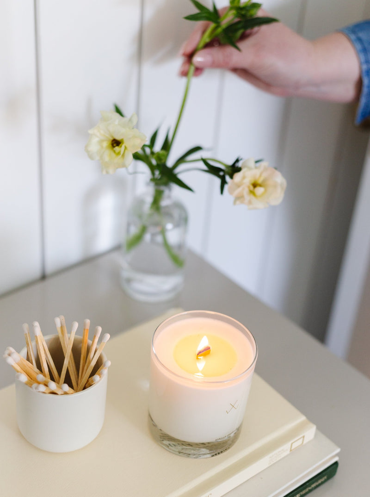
* **the white ceramic match holder located at <61, 409> vs the clear glass vase located at <154, 246> nearer:** The white ceramic match holder
* **the spot at <365, 196> vs the lit candle located at <200, 380> nearer:** The lit candle located at <200, 380>
* **the spot at <360, 9> vs the wooden match stick located at <64, 351> nearer:** The wooden match stick located at <64, 351>
* **the spot at <294, 139> vs the spot at <224, 62> nearer:** The spot at <224, 62>
